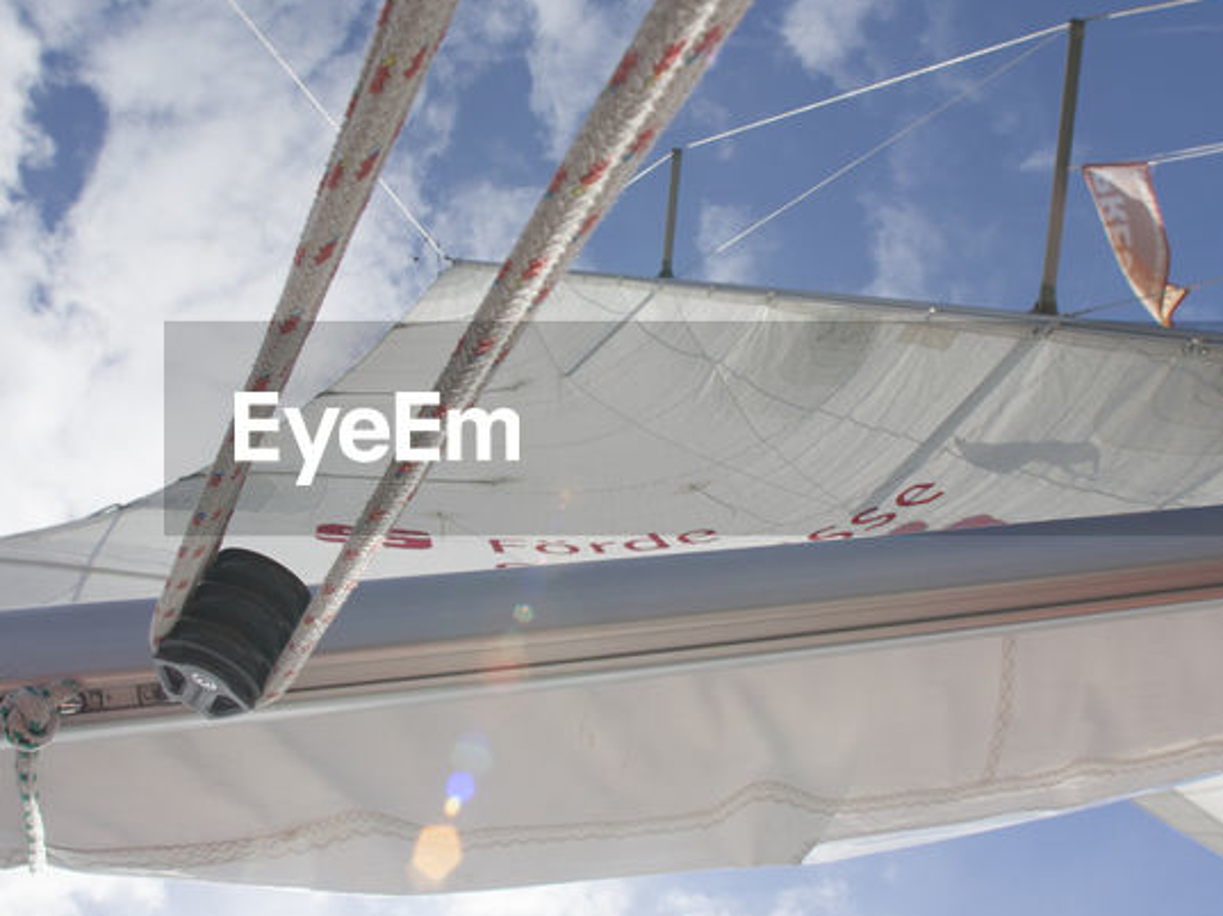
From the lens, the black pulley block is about fifty-one centimetres away.
